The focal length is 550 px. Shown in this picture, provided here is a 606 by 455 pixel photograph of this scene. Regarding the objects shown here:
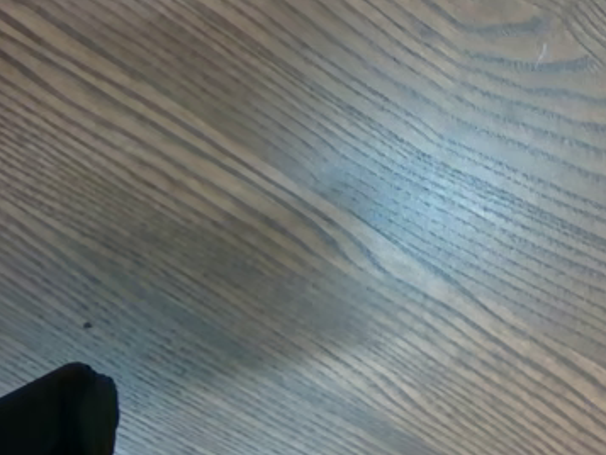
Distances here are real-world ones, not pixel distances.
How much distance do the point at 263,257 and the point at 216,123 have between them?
0.06 meters

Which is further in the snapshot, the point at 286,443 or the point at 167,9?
the point at 286,443

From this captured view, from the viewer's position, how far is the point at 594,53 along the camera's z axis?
0.779 ft

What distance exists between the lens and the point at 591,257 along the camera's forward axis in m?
0.25

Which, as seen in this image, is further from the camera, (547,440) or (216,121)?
(547,440)

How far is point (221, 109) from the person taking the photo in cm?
23.3

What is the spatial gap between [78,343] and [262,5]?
0.16 m

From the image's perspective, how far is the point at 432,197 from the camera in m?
0.24

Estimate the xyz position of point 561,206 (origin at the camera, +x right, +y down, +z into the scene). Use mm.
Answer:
(120, -10, 244)

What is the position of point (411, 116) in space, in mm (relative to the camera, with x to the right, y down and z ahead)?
(48, -49, 237)

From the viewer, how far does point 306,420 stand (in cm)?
25.0

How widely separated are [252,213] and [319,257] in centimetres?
3.5

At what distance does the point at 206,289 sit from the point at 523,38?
0.586 feet

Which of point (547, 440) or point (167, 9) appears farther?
point (547, 440)

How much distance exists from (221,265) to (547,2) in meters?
0.19

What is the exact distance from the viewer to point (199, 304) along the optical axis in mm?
242

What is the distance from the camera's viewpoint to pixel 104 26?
0.745ft

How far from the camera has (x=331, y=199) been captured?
0.24m

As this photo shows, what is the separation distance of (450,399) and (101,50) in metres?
0.21

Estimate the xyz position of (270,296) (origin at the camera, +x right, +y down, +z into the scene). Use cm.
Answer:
(-1.3, 2.9, 24.3)

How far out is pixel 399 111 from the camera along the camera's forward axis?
236 mm
